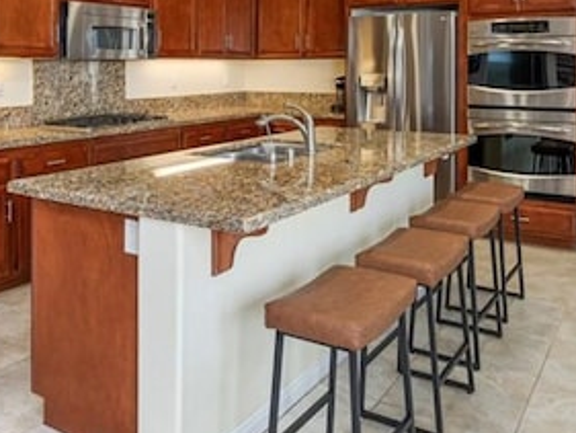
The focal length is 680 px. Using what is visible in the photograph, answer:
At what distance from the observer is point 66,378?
2490 millimetres

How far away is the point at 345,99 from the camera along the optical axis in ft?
19.8

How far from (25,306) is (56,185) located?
6.07 ft

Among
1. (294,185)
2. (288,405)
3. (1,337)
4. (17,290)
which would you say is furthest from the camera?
(17,290)

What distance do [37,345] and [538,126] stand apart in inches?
155

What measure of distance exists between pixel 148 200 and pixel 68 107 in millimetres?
3324

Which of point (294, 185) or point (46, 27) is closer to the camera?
point (294, 185)

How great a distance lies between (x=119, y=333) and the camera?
7.54 feet

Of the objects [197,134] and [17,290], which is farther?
[197,134]

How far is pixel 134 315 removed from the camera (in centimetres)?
224

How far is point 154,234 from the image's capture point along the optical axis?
2084 millimetres

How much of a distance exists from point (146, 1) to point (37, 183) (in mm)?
3255

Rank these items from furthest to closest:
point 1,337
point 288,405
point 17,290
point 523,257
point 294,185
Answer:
point 523,257
point 17,290
point 1,337
point 288,405
point 294,185

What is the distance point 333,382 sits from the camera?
2253 mm

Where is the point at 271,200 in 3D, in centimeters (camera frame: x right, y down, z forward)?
(-5, -5, 210)

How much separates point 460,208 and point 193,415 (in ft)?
5.93

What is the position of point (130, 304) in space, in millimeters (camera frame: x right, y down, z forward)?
(-525, 288, 2247)

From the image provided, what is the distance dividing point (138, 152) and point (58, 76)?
864 millimetres

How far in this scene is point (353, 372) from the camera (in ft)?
6.46

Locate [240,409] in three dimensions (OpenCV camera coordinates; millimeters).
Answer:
(-172, 683, 2468)

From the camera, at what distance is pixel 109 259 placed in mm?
2280

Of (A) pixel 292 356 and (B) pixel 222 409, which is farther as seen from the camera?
(A) pixel 292 356

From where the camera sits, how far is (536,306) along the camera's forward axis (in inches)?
156
